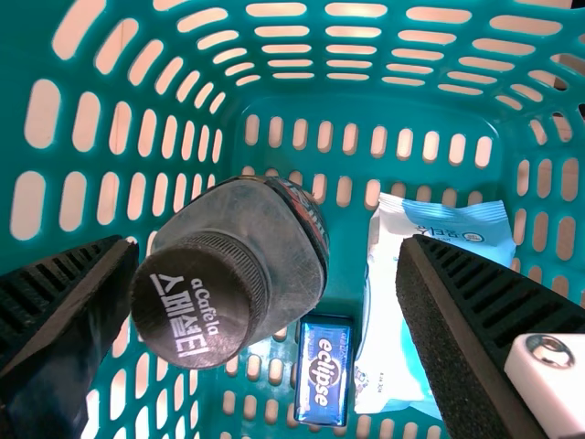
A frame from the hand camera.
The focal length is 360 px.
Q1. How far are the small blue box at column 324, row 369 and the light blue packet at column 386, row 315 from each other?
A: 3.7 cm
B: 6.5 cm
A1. B

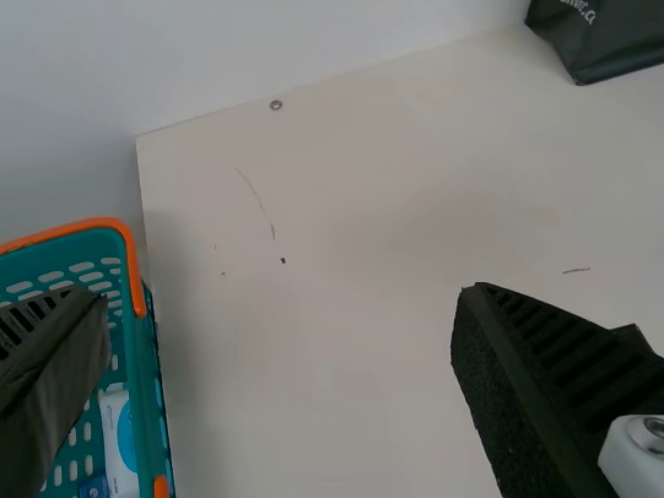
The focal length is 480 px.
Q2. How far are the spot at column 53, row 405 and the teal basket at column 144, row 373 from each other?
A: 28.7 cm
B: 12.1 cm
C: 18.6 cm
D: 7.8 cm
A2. A

